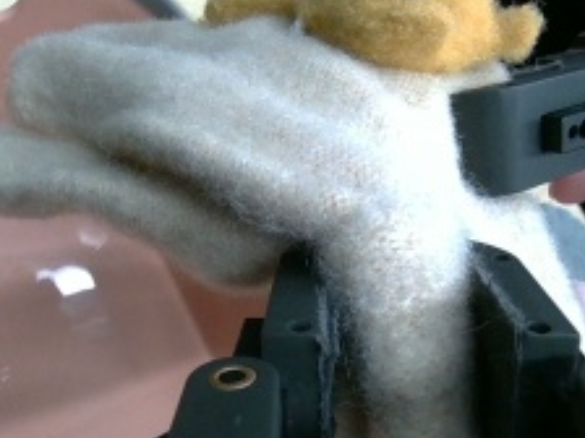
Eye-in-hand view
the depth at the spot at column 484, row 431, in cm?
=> 8.1
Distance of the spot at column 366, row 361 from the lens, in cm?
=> 8.4
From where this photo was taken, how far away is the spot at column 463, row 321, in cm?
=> 8.4
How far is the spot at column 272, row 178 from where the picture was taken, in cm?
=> 8.8
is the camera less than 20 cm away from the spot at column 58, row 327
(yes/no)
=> No
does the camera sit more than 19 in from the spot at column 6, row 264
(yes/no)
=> No
